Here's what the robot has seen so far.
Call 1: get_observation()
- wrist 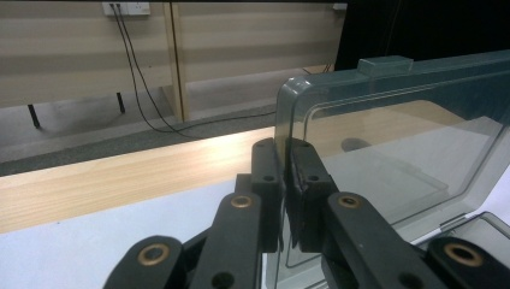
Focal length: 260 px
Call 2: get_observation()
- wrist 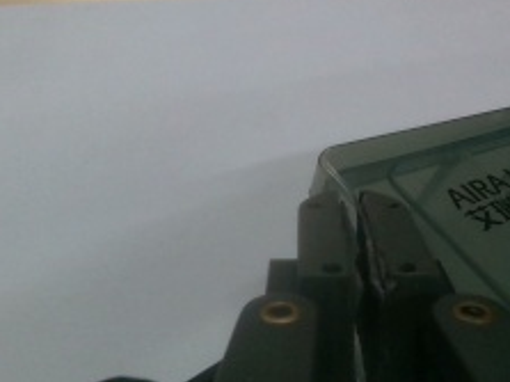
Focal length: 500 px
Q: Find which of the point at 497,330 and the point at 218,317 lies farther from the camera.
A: The point at 218,317.
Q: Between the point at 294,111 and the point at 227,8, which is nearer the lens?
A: The point at 294,111.
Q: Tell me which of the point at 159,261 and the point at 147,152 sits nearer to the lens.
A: The point at 159,261.
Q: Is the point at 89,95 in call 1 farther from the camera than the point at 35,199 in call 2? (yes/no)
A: Yes.
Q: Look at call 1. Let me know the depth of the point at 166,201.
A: 24.9 cm.
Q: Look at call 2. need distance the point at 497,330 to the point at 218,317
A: 9.3 cm.
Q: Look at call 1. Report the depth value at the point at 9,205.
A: 25.8 cm.
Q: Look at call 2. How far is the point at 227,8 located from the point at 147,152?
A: 10.0 cm.
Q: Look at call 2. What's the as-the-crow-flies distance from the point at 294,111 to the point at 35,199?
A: 10.1 cm.
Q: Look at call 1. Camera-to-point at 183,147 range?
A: 34.6 cm.
